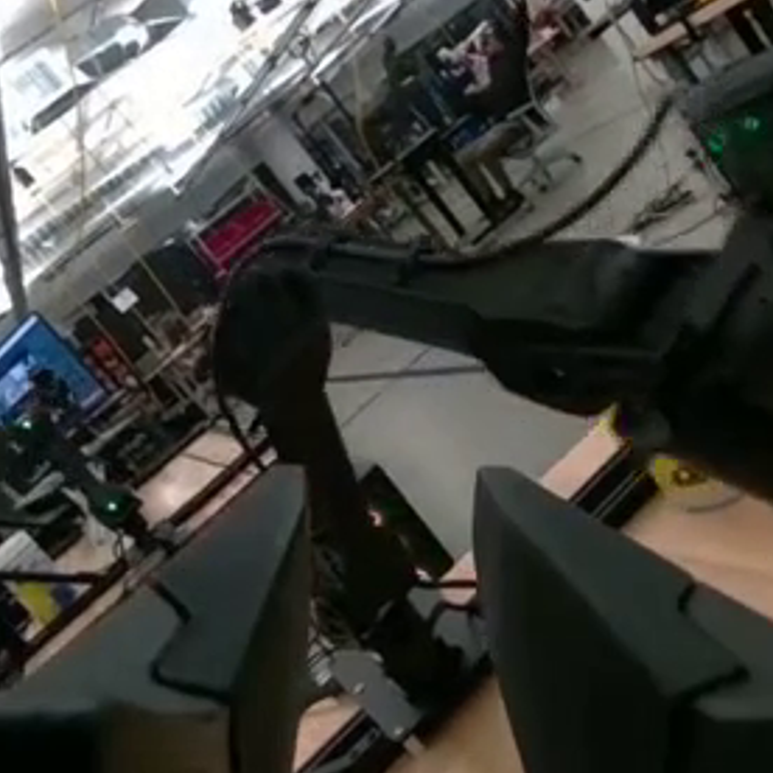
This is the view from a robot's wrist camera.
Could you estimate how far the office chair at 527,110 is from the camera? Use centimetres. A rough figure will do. 533
